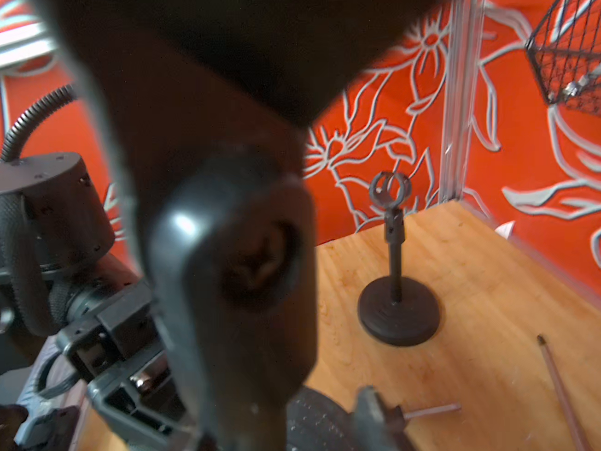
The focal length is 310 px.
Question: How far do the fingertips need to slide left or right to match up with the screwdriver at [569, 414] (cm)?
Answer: 29 cm right

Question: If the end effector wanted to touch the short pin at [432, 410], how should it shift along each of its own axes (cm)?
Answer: 16 cm right, 24 cm down, 17 cm forward

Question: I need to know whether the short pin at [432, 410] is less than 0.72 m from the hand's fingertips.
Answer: yes

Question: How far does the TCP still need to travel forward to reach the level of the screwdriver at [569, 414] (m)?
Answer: approx. 0.15 m

